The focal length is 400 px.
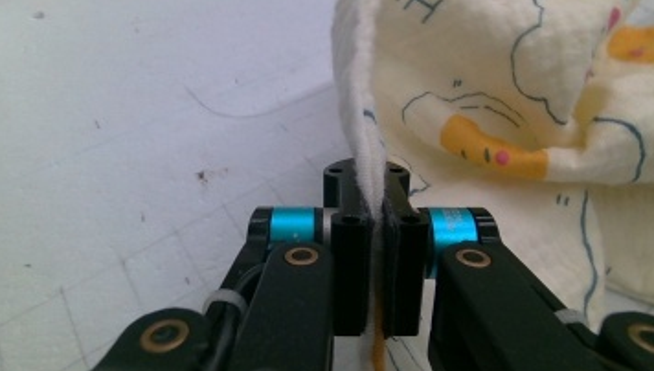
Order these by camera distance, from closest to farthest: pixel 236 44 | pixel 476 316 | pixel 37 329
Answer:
pixel 476 316 → pixel 37 329 → pixel 236 44

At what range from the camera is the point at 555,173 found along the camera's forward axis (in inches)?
5.39

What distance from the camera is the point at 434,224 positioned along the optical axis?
8.0cm

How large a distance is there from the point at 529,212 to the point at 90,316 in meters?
0.154

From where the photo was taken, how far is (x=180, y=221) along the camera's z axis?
150 millimetres

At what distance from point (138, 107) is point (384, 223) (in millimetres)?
145

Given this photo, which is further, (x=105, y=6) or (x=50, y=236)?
(x=105, y=6)

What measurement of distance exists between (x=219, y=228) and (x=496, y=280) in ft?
0.354

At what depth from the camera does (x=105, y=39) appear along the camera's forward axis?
0.211 meters

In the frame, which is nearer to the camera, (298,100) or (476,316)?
(476,316)

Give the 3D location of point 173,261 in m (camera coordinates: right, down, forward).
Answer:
(-0.054, 0.027, 0.141)

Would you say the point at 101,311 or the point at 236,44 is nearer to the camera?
the point at 101,311

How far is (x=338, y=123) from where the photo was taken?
0.603 ft

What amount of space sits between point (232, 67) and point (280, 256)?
156mm

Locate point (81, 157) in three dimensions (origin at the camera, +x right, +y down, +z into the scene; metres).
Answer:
(-0.102, -0.012, 0.164)

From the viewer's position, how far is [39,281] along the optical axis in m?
0.134

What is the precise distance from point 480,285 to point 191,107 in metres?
0.158

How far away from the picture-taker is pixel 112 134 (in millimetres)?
172

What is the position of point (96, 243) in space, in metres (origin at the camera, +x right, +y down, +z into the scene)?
(-0.083, 0.021, 0.143)

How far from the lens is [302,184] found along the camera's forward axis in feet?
0.534

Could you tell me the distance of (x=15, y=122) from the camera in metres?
0.173

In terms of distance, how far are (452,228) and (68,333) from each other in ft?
0.399

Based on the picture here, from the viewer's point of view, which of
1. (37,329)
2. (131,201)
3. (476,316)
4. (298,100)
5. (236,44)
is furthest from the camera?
(236,44)
